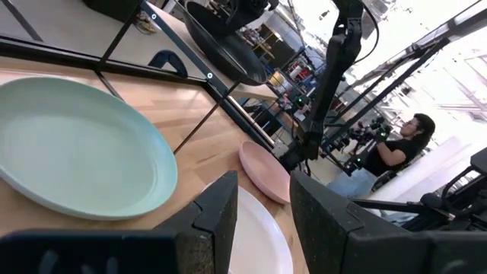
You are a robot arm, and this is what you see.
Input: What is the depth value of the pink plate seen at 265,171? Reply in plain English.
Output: The pink plate seen at 265,171 sits about 65.5 centimetres away.
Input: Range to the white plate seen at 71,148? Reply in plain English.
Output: Roughly 27.7 centimetres from the viewpoint.
